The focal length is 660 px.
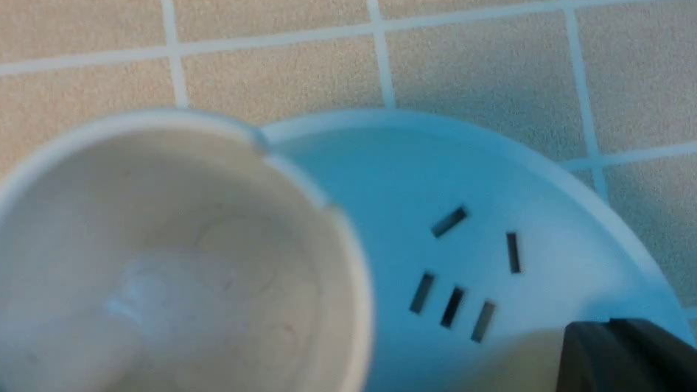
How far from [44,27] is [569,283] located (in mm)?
122

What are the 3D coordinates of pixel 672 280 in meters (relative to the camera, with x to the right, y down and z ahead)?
(0.077, 0.020, 0.157)

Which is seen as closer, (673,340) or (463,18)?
(673,340)

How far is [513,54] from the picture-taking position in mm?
157

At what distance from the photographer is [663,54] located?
0.526 feet

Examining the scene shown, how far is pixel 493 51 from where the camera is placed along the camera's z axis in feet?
0.512

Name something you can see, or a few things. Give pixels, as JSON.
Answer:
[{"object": "cup holder", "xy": [163, 287]}]

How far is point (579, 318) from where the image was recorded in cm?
12.4

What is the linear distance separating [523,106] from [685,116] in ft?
0.132

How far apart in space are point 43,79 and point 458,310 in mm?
100

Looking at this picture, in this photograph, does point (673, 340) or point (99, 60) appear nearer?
point (673, 340)

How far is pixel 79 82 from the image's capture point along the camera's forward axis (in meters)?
0.146

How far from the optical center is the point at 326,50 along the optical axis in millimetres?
152

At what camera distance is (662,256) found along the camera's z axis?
15.7 cm

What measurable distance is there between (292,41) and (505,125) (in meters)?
0.053

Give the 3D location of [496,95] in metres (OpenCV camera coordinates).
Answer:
(0.035, -0.024, 0.156)

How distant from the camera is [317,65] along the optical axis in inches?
5.97
